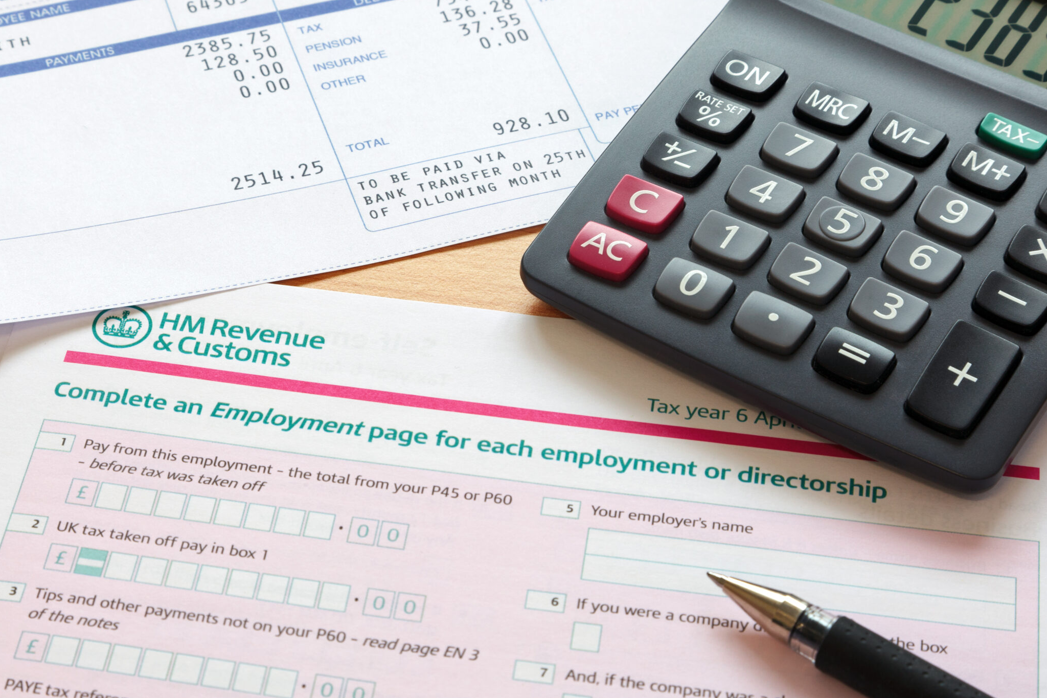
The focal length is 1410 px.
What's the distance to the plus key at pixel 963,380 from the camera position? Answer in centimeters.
26.9cm
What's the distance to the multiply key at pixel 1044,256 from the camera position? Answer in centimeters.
28.0cm
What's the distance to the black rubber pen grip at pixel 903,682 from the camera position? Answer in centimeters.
24.9cm
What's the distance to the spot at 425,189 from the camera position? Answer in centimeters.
32.0cm
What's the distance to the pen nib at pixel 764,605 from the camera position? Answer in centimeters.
25.9cm
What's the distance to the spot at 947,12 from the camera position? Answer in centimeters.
31.6cm
